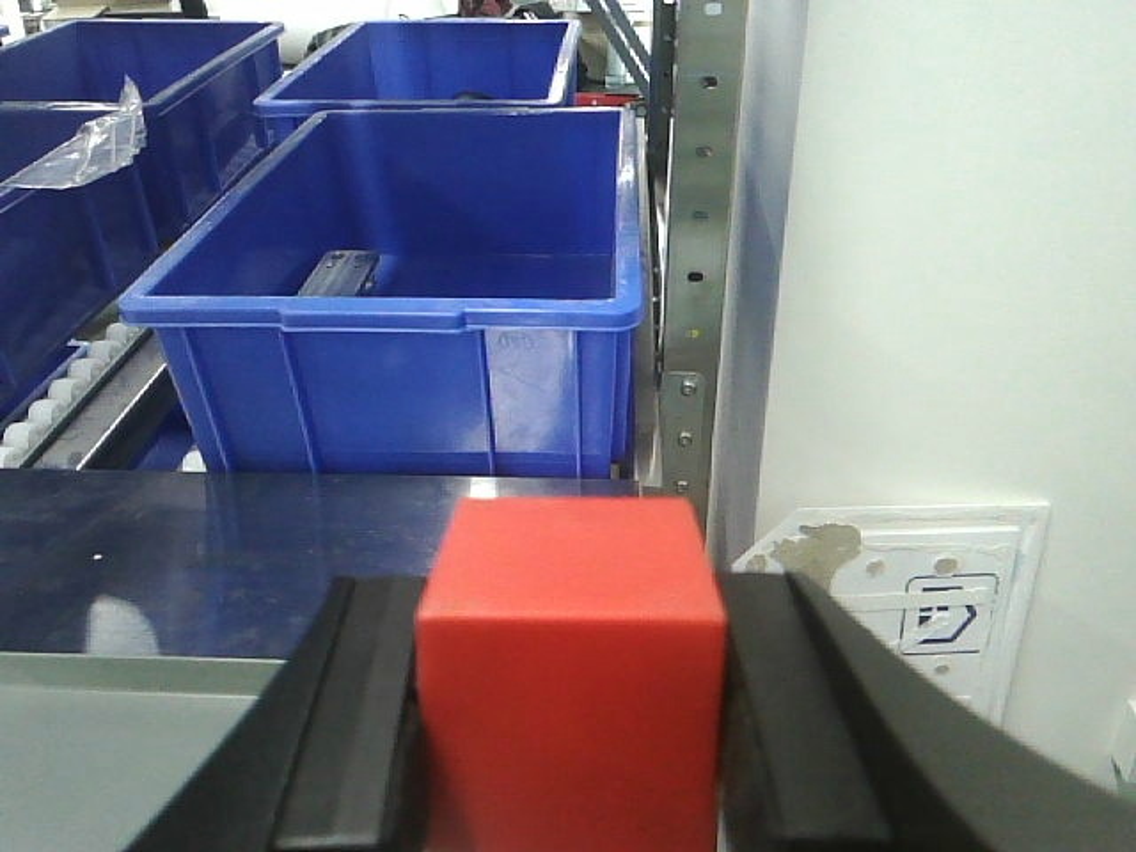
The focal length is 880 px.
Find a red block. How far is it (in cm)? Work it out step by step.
Location: (572, 648)
Edge pixels: (416, 674), (723, 674)
Size in pixels = 723 - 416 = 307 px
True size: about 3.1 cm
Depth = focal length * true size / size in pixels = 880 * 3.1 / 307 = 8.9 cm
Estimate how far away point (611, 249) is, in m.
1.015
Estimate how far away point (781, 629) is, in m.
0.095
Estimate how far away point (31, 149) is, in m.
0.994
